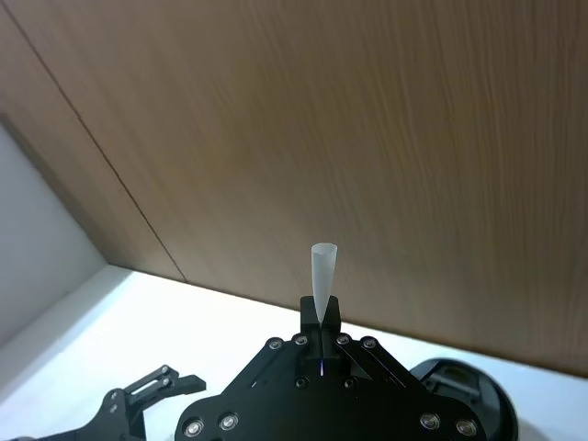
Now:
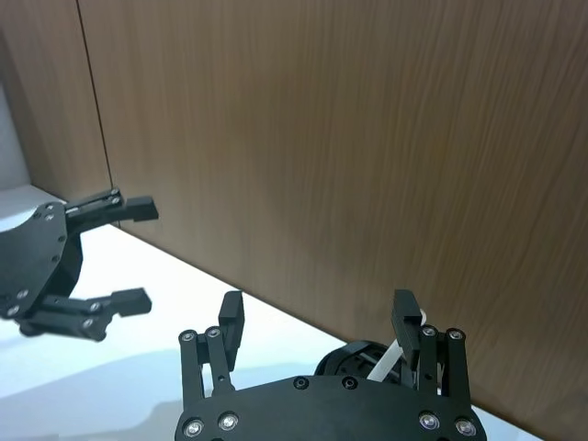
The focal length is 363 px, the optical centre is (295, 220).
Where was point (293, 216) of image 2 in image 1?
[326, 237]
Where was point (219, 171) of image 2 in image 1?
[243, 214]
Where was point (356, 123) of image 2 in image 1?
[347, 132]
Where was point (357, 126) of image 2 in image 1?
[349, 134]
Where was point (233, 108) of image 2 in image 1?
[230, 154]
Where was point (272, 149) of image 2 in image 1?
[280, 181]
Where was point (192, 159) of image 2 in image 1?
[216, 210]
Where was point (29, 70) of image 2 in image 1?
[66, 174]
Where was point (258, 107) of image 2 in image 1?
[250, 146]
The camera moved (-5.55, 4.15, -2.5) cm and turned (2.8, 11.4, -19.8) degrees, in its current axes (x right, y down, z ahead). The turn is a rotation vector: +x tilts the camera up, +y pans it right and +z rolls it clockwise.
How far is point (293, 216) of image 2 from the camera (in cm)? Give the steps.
Match in image 1: (326, 237)
Lens distortion: small
Corrected for the turn = (326, 237) rotated by (-2.8, -11.4, 19.8) degrees = (244, 252)
Disparity in x = 244 − 293 = -49 px
Pixels from centre = 244 − 295 = -51 px
Depth = (focal length × move right − pixels from centre × move ahead) ÷ disparity = (363 × (-5.55) − (-51) × (-2.5)) ÷ (-49) = (-2014.65 − 127.5) ÷ (-49) = -2142.15 ÷ (-49) = 43.7 cm
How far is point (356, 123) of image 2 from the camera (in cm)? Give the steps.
Match in image 1: (347, 132)
Lens distortion: small
Corrected for the turn = (347, 132) rotated by (-2.8, -11.4, 19.8) degrees = (299, 161)
Disparity in x = 299 − 356 = -57 px
Pixels from centre = 299 − 295 = 4 px
Depth = (focal length × move right − pixels from centre × move ahead) ÷ disparity = (363 × (-5.55) − 4 × (-2.5)) ÷ (-57) = (-2014.65 − (-10)) ÷ (-57) = -2004.65 ÷ (-57) = 35.2 cm
